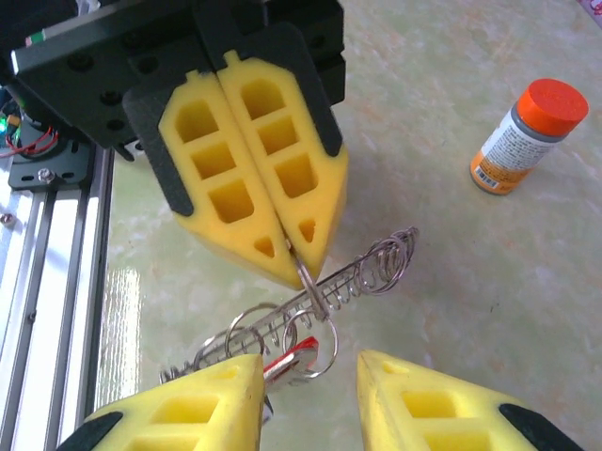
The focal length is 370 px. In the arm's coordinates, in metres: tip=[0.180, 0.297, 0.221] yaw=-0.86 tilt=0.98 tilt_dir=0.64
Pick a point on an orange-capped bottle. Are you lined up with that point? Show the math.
Orange-capped bottle: at (550, 108)
Where the gripper would land if lowered straight down: (281, 420)
Offset right in the image ≈ 0.213 m
Offset up in the image ≈ 0.218 m
Image right, in the arm's axes = (cos(yaw), sin(yaw)) = (cos(-0.86), sin(-0.86)) = (0.652, -0.758)
Image up, in the arm's axes = (-sin(yaw), cos(yaw)) = (0.758, 0.652)
Move = offset right × image right + offset up × image up = 0.213 × (0.652, -0.758) + 0.218 × (0.758, 0.652) = (0.304, -0.019) m
Target = tip + move = (0.180, 0.297) + (0.304, -0.019) = (0.484, 0.278) m
Length of the move = √(0.304² + (-0.019)²) = 0.305 m
Lined up (within 0.02 m)? 0.305 ≥ 0.02, so no
